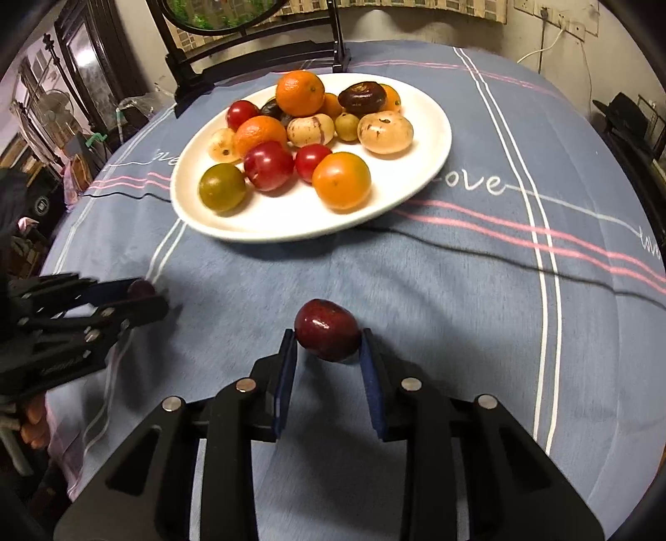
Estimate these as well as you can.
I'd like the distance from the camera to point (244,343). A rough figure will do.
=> 0.15 meters
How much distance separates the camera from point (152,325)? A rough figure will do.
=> 0.16 meters
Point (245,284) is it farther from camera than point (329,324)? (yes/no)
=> yes
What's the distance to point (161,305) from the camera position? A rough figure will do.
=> 0.14 meters
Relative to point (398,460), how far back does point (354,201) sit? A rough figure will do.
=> 0.06 meters
